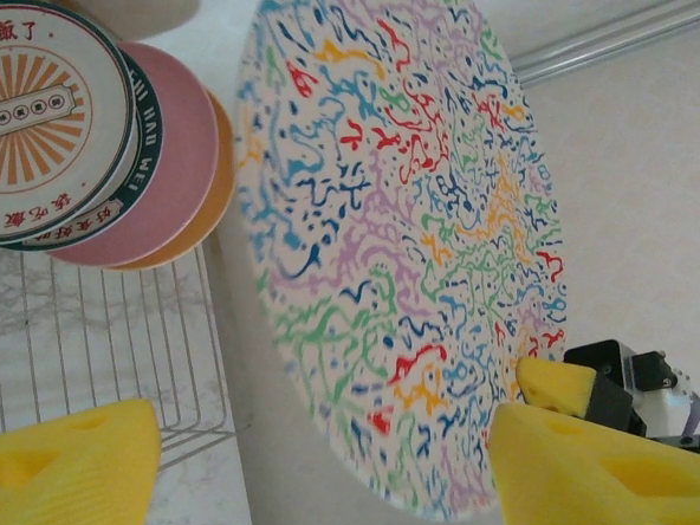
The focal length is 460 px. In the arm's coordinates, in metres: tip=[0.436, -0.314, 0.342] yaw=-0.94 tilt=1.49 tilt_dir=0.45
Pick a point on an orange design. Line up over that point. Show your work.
Orange design: at (31, 118)
Spot straight below the gripper: left of the picture
Offset right in the picture ≈ -0.044 m (measured parallel to the ground, though from here the point appears right of the landing spot)
Offset up in the picture ≈ 0.266 m
Picture right, in the arm's axes = (cos(yaw), sin(yaw)) = (cos(-0.94), sin(-0.94)) = (0.590, -0.808)
Picture up, in the arm's axes = (-sin(yaw), cos(yaw)) = (0.808, 0.590)
Move = offset right × picture right + offset up × picture up = -0.044 × (0.590, -0.808) + 0.266 × (0.808, 0.590) = (0.189, 0.192) m
New position = tip + move = (0.436, -0.314) + (0.189, 0.192) = (0.625, -0.122) m
Distance to move = √(0.189² + 0.192²) = 0.269 m
Lined up already (within 0.02 m)? 0.269 ≥ 0.02, so no
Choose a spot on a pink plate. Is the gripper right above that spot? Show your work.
Pink plate: at (185, 167)
Spot straight below the gripper: left of the picture
Offset right in the picture ≈ 0.036 m
Offset up in the picture ≈ 0.281 m
Picture right, in the arm's axes = (cos(yaw), sin(yaw)) = (cos(-0.94), sin(-0.94)) = (0.590, -0.808)
Picture up, in the arm's axes = (-sin(yaw), cos(yaw)) = (0.808, 0.590)
Move = offset right × picture right + offset up × picture up = 0.036 × (0.590, -0.808) + 0.281 × (0.808, 0.590) = (0.248, 0.137) m
New position = tip + move = (0.436, -0.314) + (0.248, 0.137) = (0.684, -0.177) m
Distance to move = √(0.248² + 0.137²) = 0.283 m
Lined up (within 0.02 m)? 0.283 ≥ 0.02, so no
